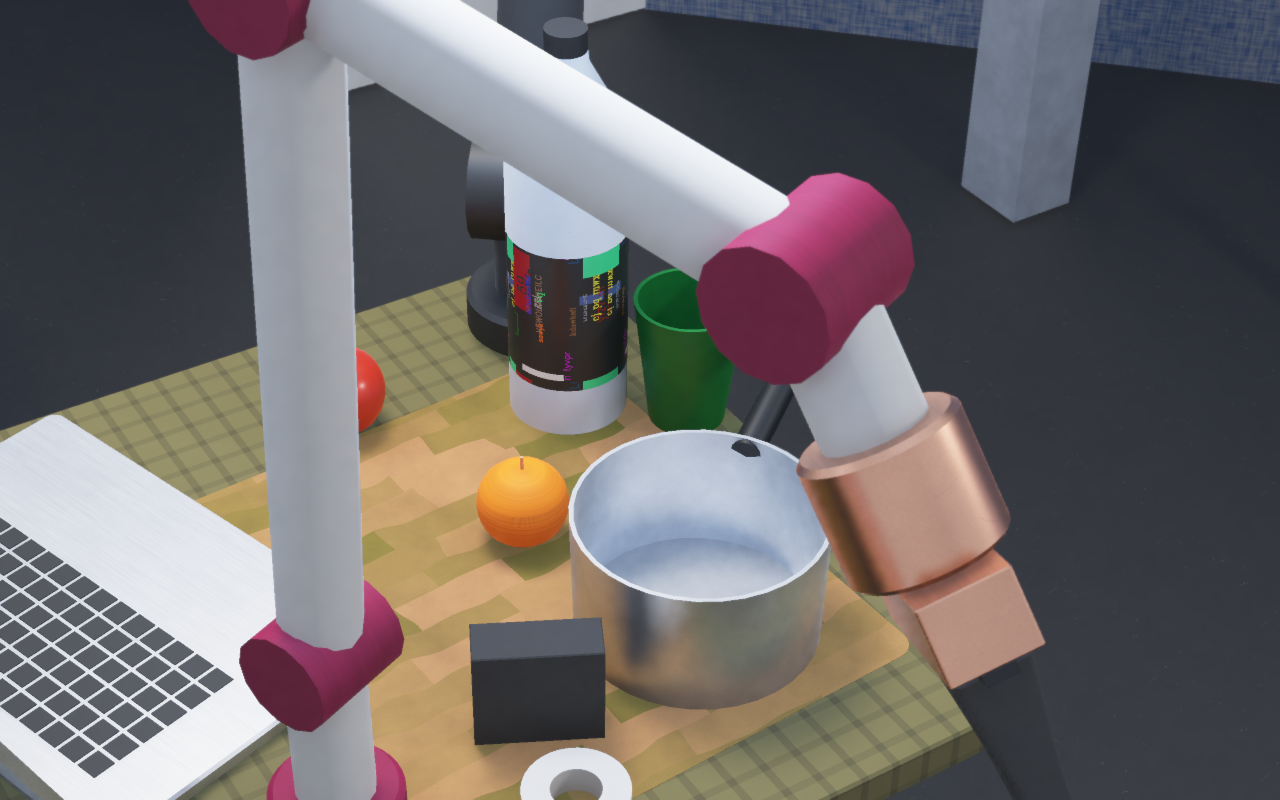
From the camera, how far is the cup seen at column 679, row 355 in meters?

1.55 metres

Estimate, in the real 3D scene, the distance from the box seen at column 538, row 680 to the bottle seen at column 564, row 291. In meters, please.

0.32 metres

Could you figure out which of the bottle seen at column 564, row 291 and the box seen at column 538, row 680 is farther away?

The bottle

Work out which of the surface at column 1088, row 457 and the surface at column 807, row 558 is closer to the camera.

The surface at column 807, row 558

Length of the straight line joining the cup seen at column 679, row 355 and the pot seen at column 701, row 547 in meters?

0.14 metres

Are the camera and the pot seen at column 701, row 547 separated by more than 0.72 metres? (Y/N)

Y

